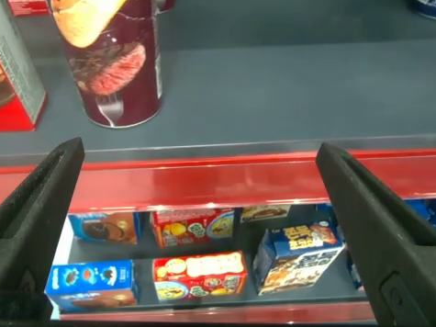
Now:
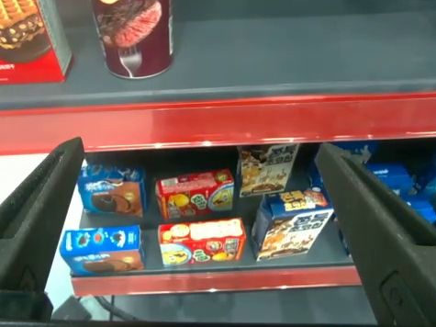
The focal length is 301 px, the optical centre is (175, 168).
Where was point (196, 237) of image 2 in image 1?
[194, 274]
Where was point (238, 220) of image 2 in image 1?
[238, 254]
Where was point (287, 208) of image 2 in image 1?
[292, 247]
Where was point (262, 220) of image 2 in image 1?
[264, 257]
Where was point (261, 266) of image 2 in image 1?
[264, 301]
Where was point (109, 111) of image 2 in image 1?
[85, 170]
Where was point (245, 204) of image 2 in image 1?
[246, 231]
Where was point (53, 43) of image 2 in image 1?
[18, 90]
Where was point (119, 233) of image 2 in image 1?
[110, 270]
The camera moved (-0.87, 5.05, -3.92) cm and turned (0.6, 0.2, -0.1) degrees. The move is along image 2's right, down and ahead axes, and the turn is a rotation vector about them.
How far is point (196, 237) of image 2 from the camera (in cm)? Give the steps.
Same point in image 1: (194, 274)
Lens distortion: small
With the camera's turn undone = (194, 274) rotated by (-0.6, -0.2, 0.1) degrees = (193, 278)
Disparity in y = 278 - 237 = 41 px
Pixels from centre = 278 - 168 = 110 px
Depth = (focal length * move down - pixels from centre * move ahead) / disparity = (301 * 5.05 - 110 * (-3.92)) / 41 = (1520.05 - (-431.2)) / 41 = 1951.25 / 41 = 47.6 cm
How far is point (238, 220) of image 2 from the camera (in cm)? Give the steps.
Same point in image 1: (238, 254)
Lens distortion: small
With the camera's turn undone = (238, 254) rotated by (-0.6, -0.2, 0.1) degrees = (237, 257)
Disparity in y = 257 - 220 = 37 px
Pixels from centre = 257 - 168 = 89 px
Depth = (focal length * move down - pixels from centre * move ahead) / disparity = (301 * 5.05 - 89 * (-3.92)) / 37 = (1520.05 - (-348.88)) / 37 = 1868.93 / 37 = 50.5 cm
